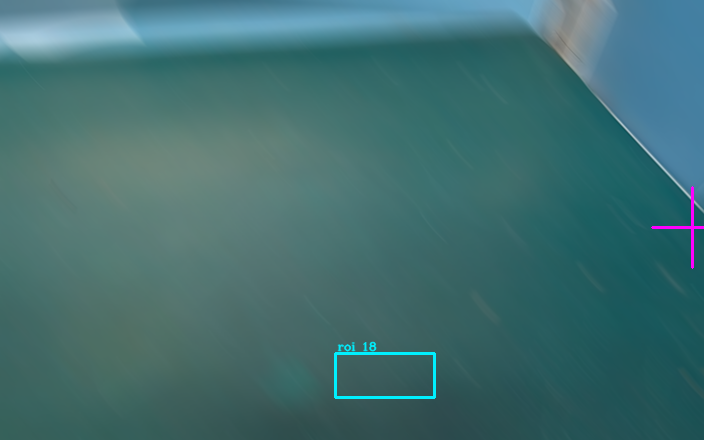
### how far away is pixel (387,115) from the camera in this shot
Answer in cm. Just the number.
34.3

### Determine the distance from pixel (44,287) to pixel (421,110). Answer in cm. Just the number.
28.1

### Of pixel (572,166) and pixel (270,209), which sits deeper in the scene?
pixel (572,166)

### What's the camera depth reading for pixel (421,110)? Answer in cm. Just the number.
35.2

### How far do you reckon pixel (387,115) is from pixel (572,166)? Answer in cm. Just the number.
13.1

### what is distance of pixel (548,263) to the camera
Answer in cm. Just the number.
25.1

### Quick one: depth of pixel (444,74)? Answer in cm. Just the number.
39.3

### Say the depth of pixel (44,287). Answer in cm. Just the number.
20.9

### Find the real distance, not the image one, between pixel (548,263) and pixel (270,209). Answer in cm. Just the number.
16.0

